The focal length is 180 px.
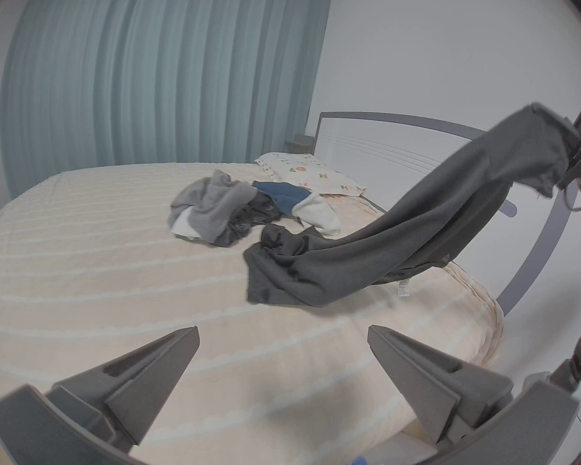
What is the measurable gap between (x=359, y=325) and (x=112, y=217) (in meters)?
0.72

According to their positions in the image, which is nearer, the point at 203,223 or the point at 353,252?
the point at 353,252

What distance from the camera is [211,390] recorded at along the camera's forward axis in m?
0.17

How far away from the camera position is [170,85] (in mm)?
1027

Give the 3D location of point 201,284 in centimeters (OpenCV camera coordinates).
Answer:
(-16.4, 9.6, 31.1)

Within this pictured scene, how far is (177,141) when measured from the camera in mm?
1277

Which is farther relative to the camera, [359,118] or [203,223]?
[359,118]

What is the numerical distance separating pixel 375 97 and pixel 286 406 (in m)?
1.21

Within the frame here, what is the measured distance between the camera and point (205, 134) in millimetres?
1329

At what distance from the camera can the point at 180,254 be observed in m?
0.37

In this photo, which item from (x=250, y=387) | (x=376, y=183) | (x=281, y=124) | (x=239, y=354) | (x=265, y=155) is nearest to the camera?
(x=250, y=387)

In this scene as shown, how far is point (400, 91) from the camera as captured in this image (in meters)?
0.65

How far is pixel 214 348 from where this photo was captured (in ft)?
0.71

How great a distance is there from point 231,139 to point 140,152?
0.79 metres

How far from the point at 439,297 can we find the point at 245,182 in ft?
1.94

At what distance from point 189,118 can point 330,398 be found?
1758 millimetres

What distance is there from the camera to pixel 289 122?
1.55m

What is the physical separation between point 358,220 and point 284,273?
484mm

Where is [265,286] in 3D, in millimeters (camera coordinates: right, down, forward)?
(-45, 98, 322)

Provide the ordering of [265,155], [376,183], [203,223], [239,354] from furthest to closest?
[265,155], [376,183], [203,223], [239,354]

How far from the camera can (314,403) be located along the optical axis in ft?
0.58

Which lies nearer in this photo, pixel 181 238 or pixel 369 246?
pixel 369 246

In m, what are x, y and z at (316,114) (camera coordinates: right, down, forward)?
(0.226, -0.979, 1.380)
